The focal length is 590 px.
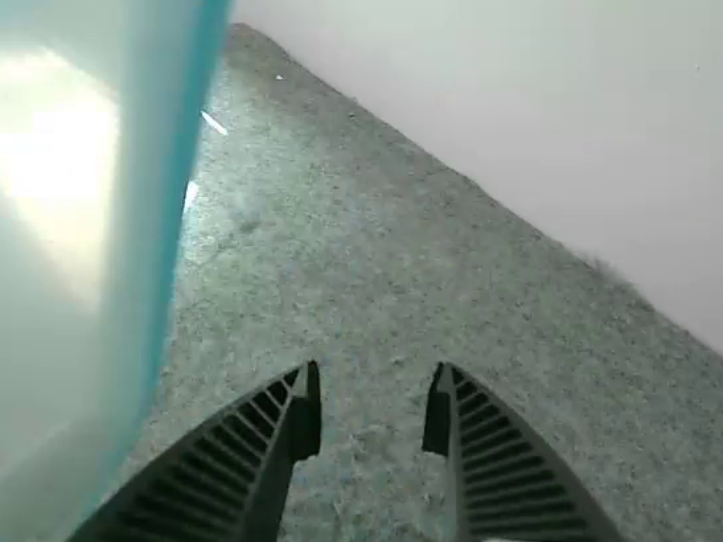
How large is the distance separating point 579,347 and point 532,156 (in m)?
0.183

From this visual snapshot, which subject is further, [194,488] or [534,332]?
[534,332]

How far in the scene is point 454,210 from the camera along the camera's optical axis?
1.715ft

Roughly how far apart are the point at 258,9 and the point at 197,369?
49.0cm

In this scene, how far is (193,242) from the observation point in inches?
17.33

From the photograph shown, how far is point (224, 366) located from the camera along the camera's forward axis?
37.1 cm

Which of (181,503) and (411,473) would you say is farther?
(411,473)

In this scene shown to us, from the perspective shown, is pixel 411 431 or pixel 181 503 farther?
pixel 411 431

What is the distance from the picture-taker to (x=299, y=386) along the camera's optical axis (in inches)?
4.75

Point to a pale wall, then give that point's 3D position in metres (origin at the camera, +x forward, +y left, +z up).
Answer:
(562, 76), at (0.483, -0.163, 0.158)

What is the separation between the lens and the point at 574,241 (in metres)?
0.527

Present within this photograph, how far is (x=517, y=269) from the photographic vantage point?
480 millimetres

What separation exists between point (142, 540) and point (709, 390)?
1.471ft

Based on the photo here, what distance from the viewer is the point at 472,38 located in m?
0.524

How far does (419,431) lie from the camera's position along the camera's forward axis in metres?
0.363

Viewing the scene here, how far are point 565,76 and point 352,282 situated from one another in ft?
0.795

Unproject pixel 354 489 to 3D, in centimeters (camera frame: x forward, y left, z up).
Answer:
(33.2, 0.4, -12.1)

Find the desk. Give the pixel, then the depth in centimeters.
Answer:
[456,287], 45.4 centimeters

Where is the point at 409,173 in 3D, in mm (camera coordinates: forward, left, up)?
(551, -44, 90)
